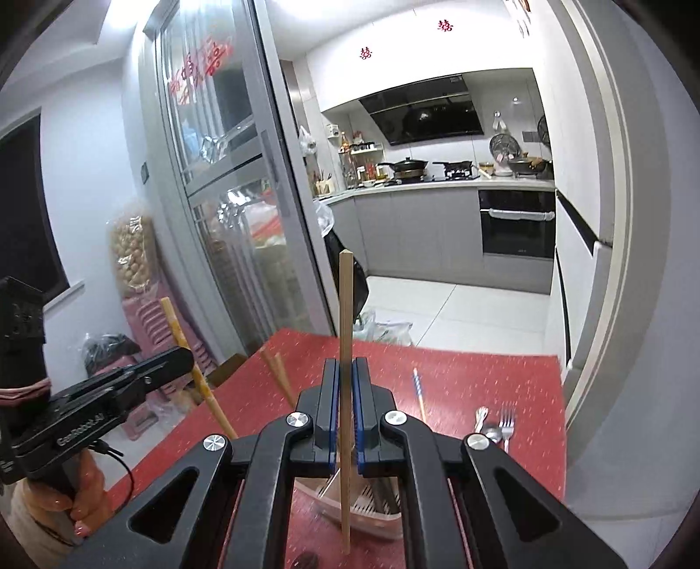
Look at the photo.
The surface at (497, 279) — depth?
Roughly 1.721 m from the viewpoint.
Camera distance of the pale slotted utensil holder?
Estimated at 0.217 m.
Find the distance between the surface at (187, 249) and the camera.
The surface at (187, 249) sits about 1.050 m away.
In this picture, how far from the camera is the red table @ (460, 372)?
It's roughly 0.492 m from the lens.
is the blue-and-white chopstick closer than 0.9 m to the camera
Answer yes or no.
yes
